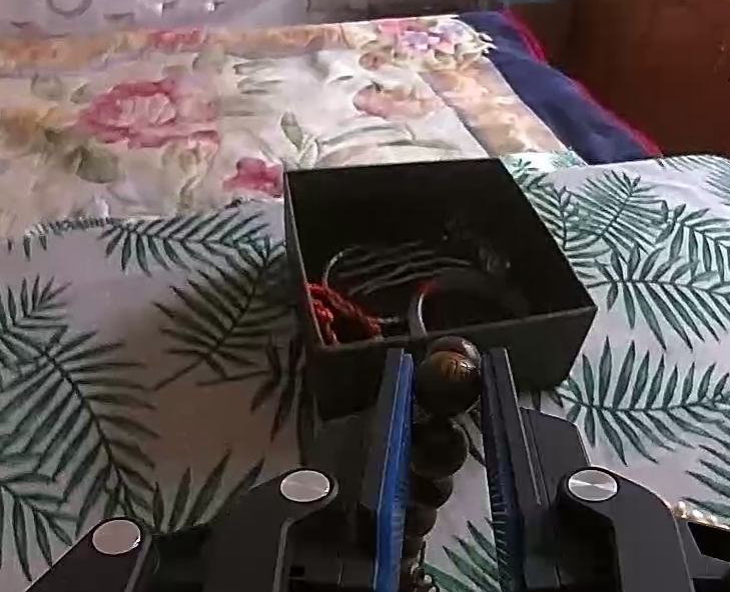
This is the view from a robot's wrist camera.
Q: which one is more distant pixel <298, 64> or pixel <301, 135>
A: pixel <298, 64>
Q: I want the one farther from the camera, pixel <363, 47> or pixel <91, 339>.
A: pixel <363, 47>
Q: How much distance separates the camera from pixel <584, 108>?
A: ~112.6 centimetres
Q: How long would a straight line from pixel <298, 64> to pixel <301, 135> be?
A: ~29.4 centimetres
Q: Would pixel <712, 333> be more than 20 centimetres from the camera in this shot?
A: yep
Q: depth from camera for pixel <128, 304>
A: ~32.6 centimetres
